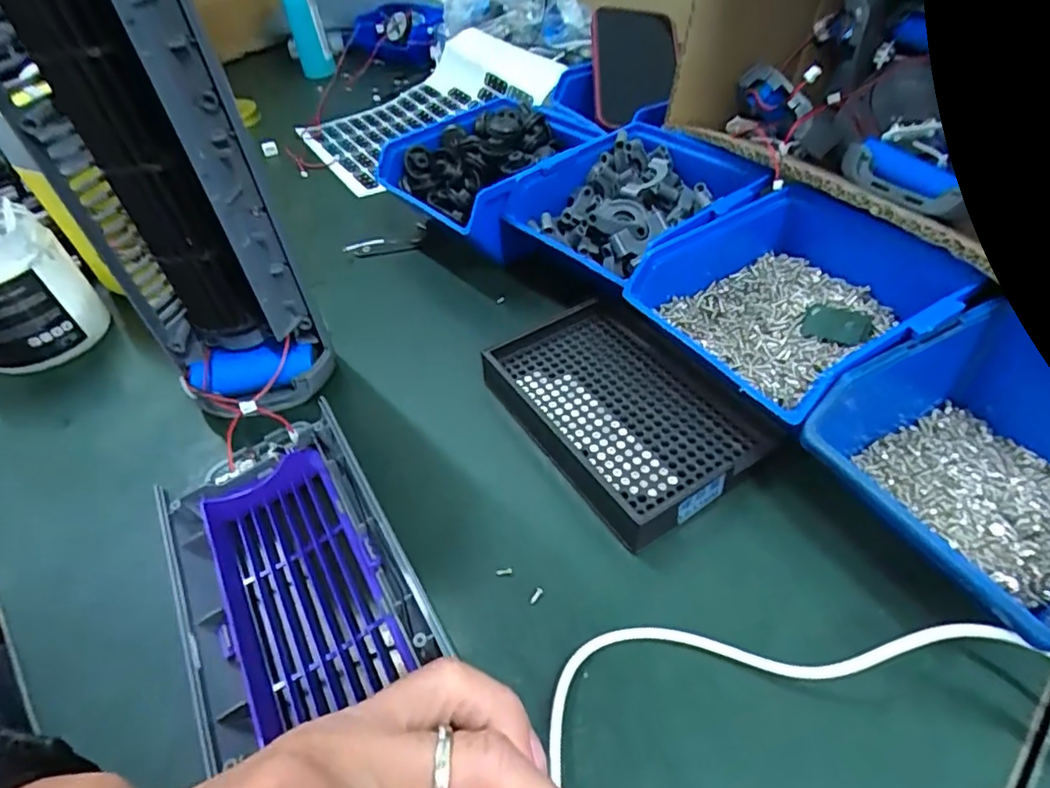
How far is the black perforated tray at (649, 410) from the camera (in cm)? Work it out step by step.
Edge pixels: (552, 320), (710, 505)
Actual span ~ 12.8 cm
Span in the image = sqrt((710 - 552)**2 + (505 - 320)**2) = 243 px
Focal length ~ 580 px
Depth = focal length * actual span / span in the image = 580 * 12.8 / 243 = 30.6 cm
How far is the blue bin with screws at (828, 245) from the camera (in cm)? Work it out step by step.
Edge pixels: (623, 293), (982, 277)
Actual span ~ 19.2 cm
Span in the image = sqrt((982 - 623)**2 + (293 - 277)**2) = 359 px
Depth = focal length * actual span / span in the image = 580 * 19.2 / 359 = 31.0 cm
